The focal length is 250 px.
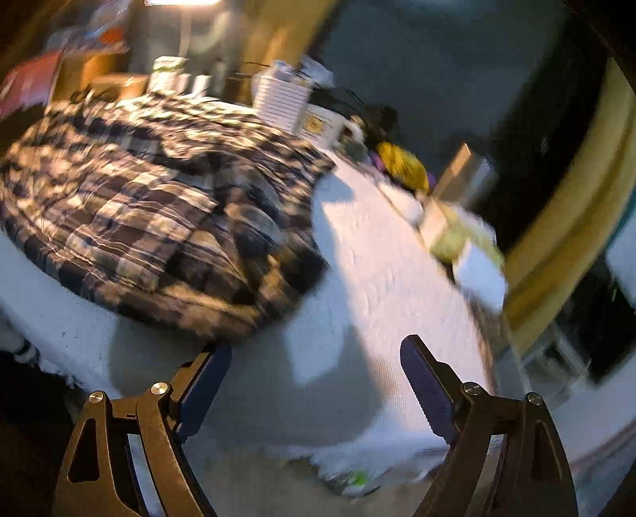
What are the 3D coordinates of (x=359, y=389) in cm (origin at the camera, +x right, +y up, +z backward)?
(2.6, -7.0, -13.5)

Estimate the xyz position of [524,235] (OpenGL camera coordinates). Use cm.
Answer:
(62.4, 11.2, -53.0)

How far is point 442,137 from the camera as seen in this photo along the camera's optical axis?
667mm

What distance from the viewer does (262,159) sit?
240mm

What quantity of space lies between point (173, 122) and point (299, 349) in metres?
0.353

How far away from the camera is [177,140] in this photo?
22.4cm

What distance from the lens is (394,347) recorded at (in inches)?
6.52

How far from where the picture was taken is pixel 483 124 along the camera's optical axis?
1.936ft

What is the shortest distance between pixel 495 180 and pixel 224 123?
43.0 centimetres

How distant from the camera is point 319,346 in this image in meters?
0.145

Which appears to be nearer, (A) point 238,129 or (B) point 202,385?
(B) point 202,385

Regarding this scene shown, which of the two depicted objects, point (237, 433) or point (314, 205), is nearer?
point (237, 433)

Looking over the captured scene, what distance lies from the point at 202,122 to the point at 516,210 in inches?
34.74

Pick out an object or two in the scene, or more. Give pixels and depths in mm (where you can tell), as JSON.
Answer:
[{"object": "tissue box", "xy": [457, 235], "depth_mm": 266}, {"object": "pants", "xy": [151, 215]}]

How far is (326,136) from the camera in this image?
456 mm

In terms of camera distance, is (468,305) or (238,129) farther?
(238,129)

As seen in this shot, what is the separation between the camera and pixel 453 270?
0.257 m

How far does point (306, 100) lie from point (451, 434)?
54.4cm
